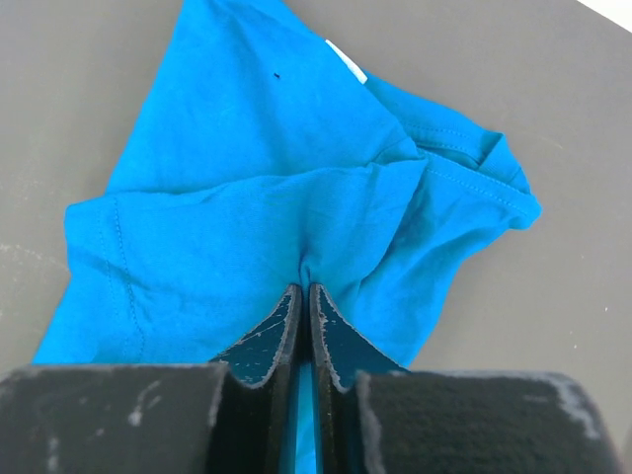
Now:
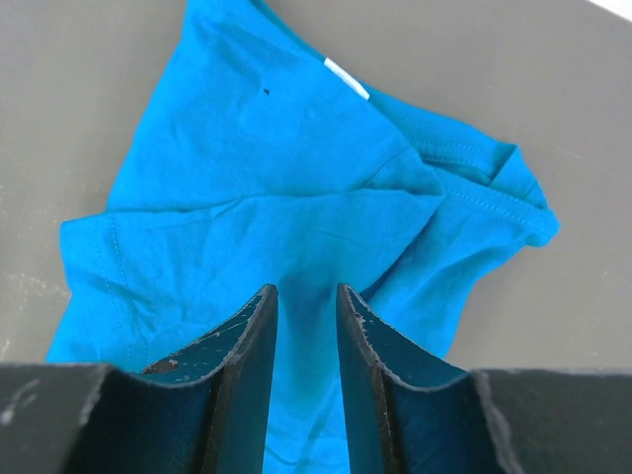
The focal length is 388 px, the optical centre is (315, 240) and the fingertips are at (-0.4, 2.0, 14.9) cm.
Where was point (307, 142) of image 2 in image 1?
[315, 126]
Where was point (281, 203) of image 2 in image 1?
[281, 184]
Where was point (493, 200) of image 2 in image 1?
[482, 185]
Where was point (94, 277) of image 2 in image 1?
[94, 259]
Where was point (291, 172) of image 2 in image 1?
[298, 154]
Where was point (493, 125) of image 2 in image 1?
[483, 114]
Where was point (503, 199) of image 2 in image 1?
[491, 184]
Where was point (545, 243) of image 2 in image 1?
[528, 226]
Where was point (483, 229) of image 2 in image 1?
[472, 211]
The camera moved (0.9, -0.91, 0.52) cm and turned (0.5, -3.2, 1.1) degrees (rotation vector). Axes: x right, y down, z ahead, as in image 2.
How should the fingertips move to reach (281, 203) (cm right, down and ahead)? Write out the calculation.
Same point in image 1: (281, 184)
Lens distortion: small
Corrected for the turn = (281, 184) rotated by (-0.5, 3.2, -1.1) degrees = (302, 188)
Shift in x = 302 − 281 = 21 px
Pixels from centre = 302 − 315 = -13 px
Depth = (focal length × move right − pixels from centre × move ahead) / shift = (388 × 0.9 − (-13) × 0.52) / 21 = (349.2 − (-6.76)) / 21 = 355.96 / 21 = 17.0 cm
Right of the camera = (x − centre x) × depth / focal length = (281 − 315) × 17.0 / 388 = -1.5 cm
Down from the camera = (y − centre y) × depth / focal length = (203 − 240) × 17.0 / 388 = -1.6 cm
Offset = (right, down, depth) − fingertips = (-1.5, -1.6, 17.0) − (-0.4, 2.0, 14.9) = (-1.1, -3.6, 2.1) cm
Between the fingers? no
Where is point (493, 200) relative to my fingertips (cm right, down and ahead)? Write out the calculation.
Same point in image 1: (482, 185)
Lens distortion: small, but the parallax is too slight for a reliable depth
Depth by eye ≈ 18.6 cm
Right of the camera = (x − centre x) × depth / focal length = (493 − 315) × 18.6 / 388 = 8.5 cm
Down from the camera = (y − centre y) × depth / focal length = (200 − 240) × 18.6 / 388 = -1.9 cm
Offset = (right, down, depth) − fingertips = (8.5, -1.9, 18.6) − (-0.4, 2.0, 14.9) = (8.9, -3.9, 3.7) cm
Between the fingers? no
